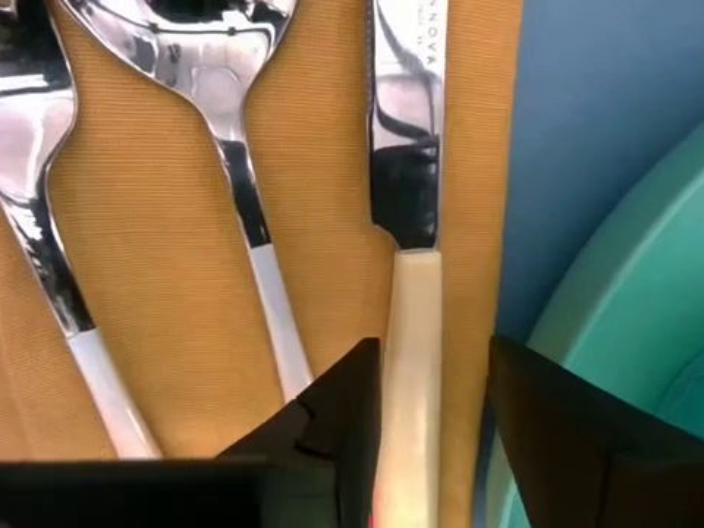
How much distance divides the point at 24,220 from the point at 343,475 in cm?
7.3

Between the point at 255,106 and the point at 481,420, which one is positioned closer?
the point at 255,106

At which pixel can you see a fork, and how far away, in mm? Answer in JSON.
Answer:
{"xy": [2, 147], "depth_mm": 85}

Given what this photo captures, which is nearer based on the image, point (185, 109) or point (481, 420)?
point (185, 109)

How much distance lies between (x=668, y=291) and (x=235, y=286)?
0.127 m

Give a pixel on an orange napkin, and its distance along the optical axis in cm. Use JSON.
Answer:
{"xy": [194, 250], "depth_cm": 10.4}

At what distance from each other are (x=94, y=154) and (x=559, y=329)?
10.7 cm

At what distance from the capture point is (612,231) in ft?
0.380

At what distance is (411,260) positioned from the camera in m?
0.111

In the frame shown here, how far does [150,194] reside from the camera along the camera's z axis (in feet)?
0.318

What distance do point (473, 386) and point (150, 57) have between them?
4.40 inches

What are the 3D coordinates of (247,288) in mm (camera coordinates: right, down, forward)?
(-24, 6, 111)

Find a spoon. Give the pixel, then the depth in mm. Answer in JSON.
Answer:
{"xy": [229, 163], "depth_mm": 97}

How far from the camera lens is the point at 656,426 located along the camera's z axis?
6.1cm

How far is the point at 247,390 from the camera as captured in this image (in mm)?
122

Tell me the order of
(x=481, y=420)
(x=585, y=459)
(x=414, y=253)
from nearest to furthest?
(x=585, y=459) → (x=414, y=253) → (x=481, y=420)

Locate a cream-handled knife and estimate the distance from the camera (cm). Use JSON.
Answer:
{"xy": [405, 163], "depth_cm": 10.4}

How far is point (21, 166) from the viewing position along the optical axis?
3.40 inches

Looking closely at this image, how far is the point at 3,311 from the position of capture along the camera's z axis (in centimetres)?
9.4

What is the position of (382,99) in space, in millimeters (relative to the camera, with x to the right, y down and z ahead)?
(6, -34, 97)

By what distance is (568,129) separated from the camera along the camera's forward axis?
0.394 feet
